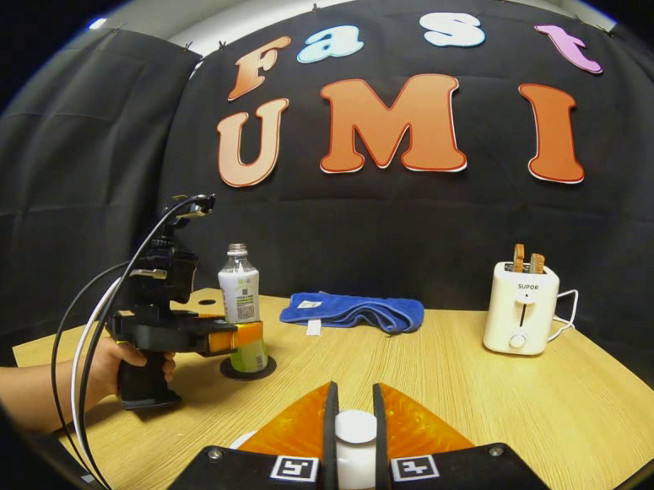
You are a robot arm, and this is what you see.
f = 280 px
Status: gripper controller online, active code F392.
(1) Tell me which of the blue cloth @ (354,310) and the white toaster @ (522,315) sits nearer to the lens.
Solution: the white toaster
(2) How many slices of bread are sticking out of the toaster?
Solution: Two slices
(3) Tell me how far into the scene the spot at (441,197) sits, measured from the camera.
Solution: 24 inches
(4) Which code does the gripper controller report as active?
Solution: The gripper controller reports F392 as the active code.
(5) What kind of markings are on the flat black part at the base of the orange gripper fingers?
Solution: There are square black-and-white marker tags on it, one beside each finger.
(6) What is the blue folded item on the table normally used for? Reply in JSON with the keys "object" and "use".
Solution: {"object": "blue towel", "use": "wiping or drying things"}
